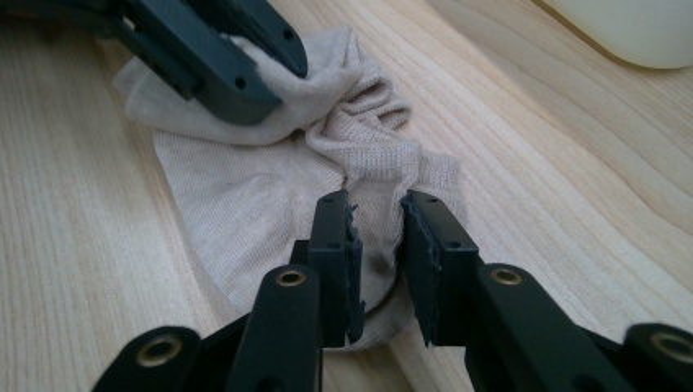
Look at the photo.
The camera's distance to the surface at column 456, row 67 comes out to 14.8 centimeters.
Of the surface at column 376, row 258 and the surface at column 646, row 237, the one sitting further away is the surface at column 646, row 237.
The straight-line distance between the surface at column 456, row 67 and the surface at column 646, row 237 is 9.1 centimeters.
